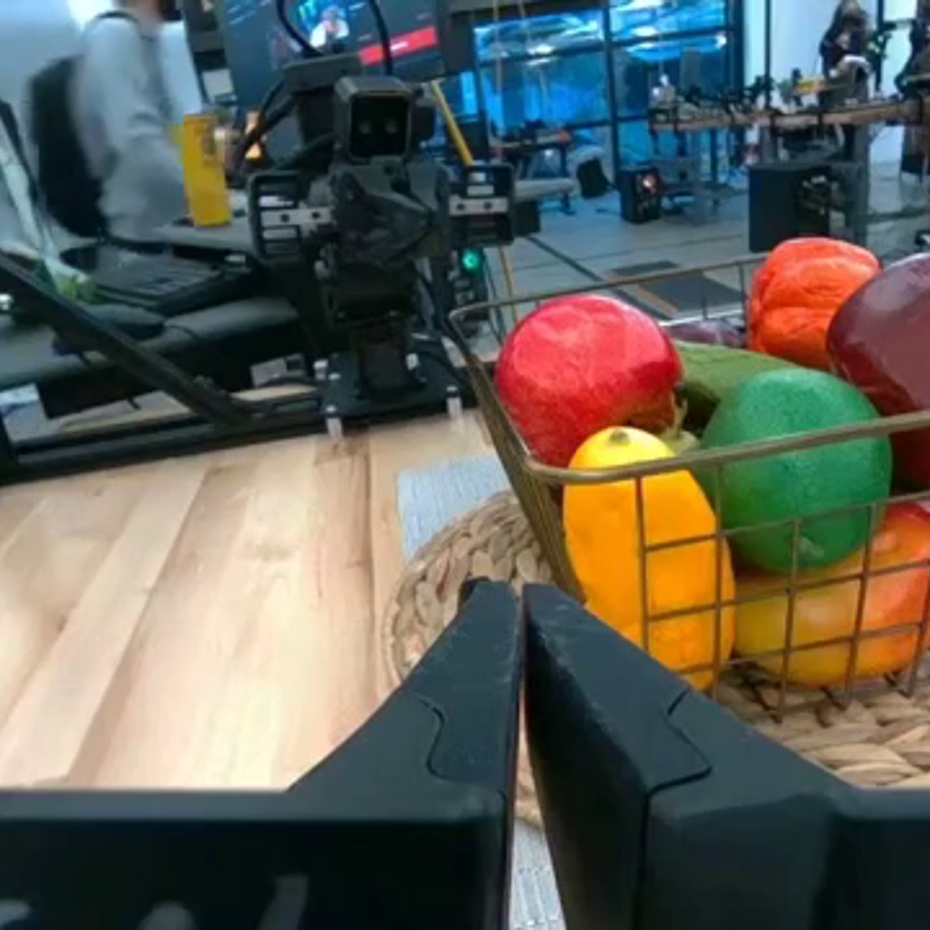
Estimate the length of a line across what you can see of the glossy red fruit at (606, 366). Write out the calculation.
Physical size ≈ 7.5 cm
Edge pixels: (503, 401), (672, 344)
Apparent size = √((672 - 503)² + (401 - 344)²) = 178 px
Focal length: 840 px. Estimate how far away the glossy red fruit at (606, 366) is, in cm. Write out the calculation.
Distance from the camera = focal length × physical size / apparent size = 840 × 7.5 / 178 = 35.4 cm
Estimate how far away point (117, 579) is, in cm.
53.8
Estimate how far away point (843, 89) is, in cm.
430.2
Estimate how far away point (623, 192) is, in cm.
519.0
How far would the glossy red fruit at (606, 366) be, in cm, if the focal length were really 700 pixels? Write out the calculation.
Distance from the camera = focal length × physical size / apparent size = 700 × 7.5 / 178 = 29.5 cm
